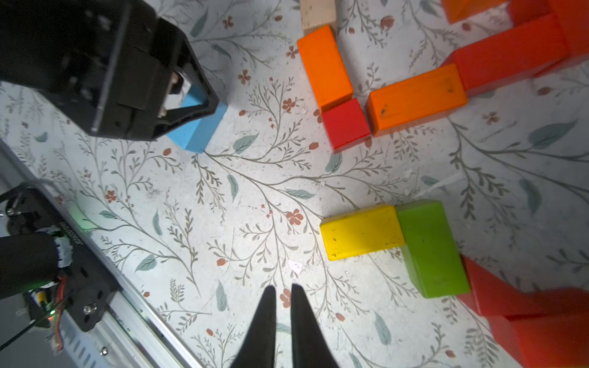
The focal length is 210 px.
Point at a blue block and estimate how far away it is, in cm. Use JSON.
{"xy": [191, 136], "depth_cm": 20.1}
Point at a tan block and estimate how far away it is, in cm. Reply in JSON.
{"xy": [316, 21], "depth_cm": 17.3}
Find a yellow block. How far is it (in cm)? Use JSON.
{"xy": [356, 233], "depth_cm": 16.0}
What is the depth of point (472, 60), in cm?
14.5
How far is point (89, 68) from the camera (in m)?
0.105
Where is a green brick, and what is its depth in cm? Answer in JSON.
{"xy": [430, 252], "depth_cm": 14.7}
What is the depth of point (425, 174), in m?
0.175
